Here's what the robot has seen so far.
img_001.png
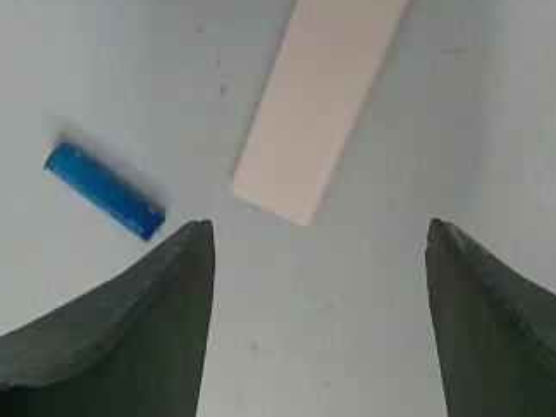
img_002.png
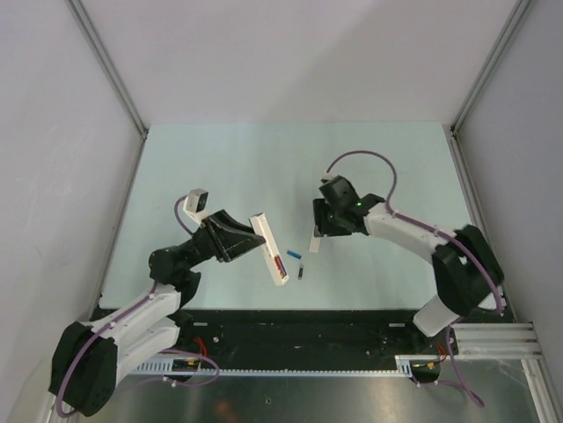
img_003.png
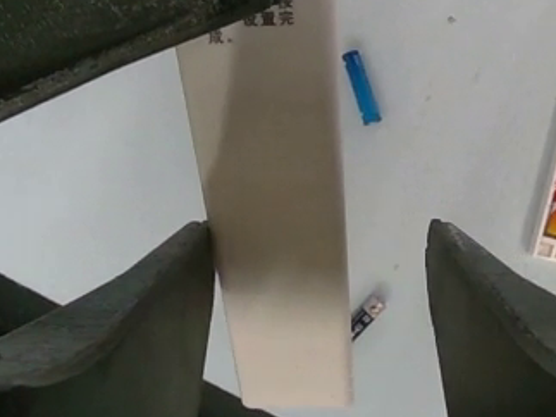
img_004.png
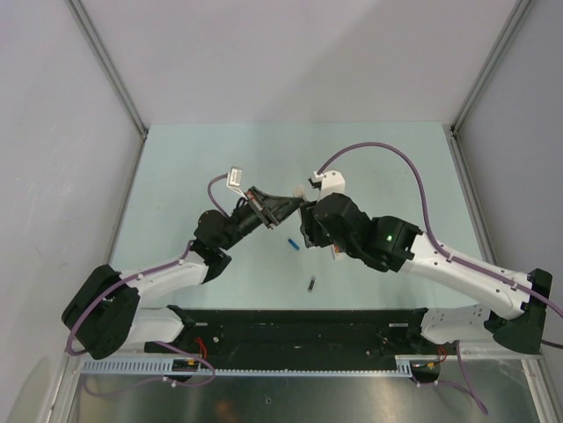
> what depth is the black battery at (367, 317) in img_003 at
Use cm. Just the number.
37.7
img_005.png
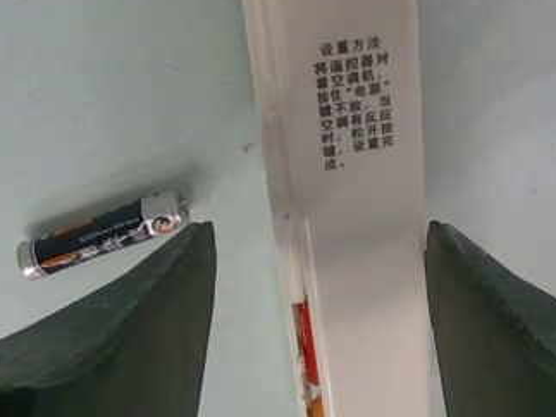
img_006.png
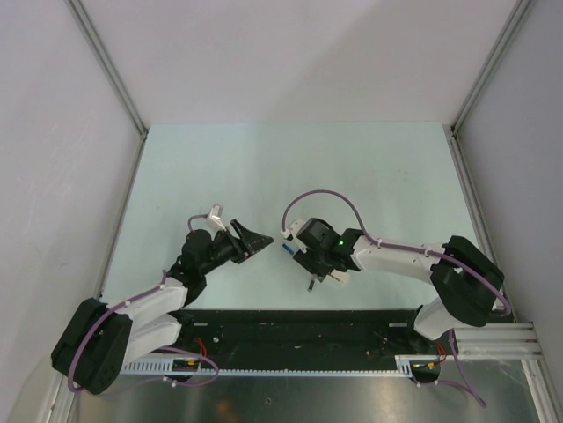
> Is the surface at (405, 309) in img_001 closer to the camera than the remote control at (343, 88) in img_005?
no
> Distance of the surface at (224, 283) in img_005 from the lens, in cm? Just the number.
18.4
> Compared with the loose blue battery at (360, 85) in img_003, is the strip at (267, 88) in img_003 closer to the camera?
yes
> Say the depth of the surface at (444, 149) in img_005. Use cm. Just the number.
16.7
